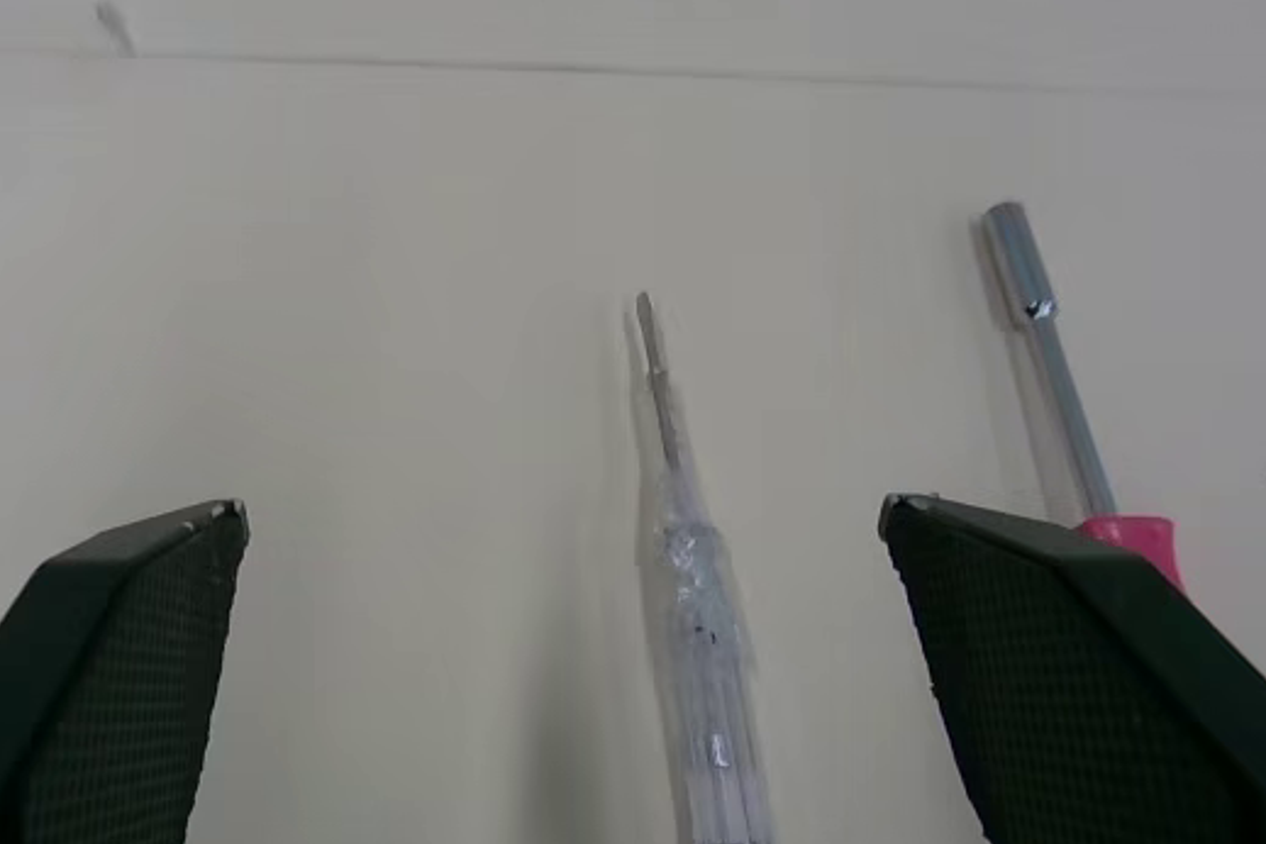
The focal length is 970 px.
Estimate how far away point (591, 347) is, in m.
0.230
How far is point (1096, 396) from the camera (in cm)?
21.5
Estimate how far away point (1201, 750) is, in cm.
5.8
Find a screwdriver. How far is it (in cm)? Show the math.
Pixel: (706, 650)
Opposite edges: (650, 603), (734, 589)
Size in the image = sqrt((734 - 650)**2 + (603 - 589)**2) = 85 px
Physical size ~ 1.7 cm
Depth = focal length * physical size / size in the image = 970 * 1.7 / 85 = 19.4 cm
